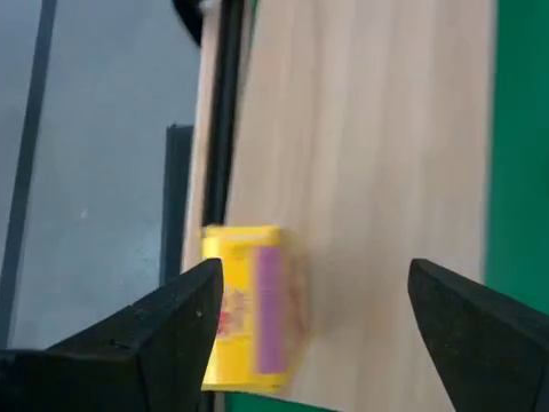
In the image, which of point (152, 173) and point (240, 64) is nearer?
point (240, 64)

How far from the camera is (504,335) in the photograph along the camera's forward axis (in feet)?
0.214

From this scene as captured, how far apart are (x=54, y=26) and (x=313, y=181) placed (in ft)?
5.464

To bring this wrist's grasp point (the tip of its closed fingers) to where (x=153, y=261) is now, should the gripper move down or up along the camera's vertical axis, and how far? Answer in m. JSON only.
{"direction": "down", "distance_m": 0.166}

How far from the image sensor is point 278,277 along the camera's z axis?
0.162 m

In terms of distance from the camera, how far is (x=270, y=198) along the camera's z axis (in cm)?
30.0

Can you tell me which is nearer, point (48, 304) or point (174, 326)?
point (174, 326)

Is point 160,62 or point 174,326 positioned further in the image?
point 160,62

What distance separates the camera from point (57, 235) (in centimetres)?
134.3

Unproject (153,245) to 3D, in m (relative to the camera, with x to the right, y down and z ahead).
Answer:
(-0.407, 0.133, 1.258)

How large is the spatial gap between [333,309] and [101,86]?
1.427 m

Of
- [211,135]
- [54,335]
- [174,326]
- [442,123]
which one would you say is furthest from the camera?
[54,335]

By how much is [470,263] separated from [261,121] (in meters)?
0.196

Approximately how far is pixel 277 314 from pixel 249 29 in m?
0.284

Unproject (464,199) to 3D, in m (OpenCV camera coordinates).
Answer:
(0.141, -0.005, 0.270)

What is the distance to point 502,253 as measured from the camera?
298 mm

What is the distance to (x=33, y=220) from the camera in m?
1.373

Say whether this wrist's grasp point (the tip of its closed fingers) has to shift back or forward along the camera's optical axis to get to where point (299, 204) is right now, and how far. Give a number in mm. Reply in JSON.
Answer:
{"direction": "forward", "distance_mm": 185}

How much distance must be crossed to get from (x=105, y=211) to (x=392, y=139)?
1239mm

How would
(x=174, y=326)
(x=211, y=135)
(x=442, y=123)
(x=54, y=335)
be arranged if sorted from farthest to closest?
(x=54, y=335) → (x=211, y=135) → (x=442, y=123) → (x=174, y=326)

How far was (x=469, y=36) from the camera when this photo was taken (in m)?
0.289

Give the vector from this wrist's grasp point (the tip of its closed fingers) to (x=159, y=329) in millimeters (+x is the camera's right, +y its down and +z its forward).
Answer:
(-33, 2, -44)

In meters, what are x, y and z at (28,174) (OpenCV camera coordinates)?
(-0.929, -0.119, 1.409)

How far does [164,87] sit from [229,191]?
3.866 feet

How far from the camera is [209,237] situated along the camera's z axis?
0.574 feet

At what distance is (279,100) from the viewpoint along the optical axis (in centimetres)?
31.3

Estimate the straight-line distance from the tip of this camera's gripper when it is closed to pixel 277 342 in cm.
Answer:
6.1
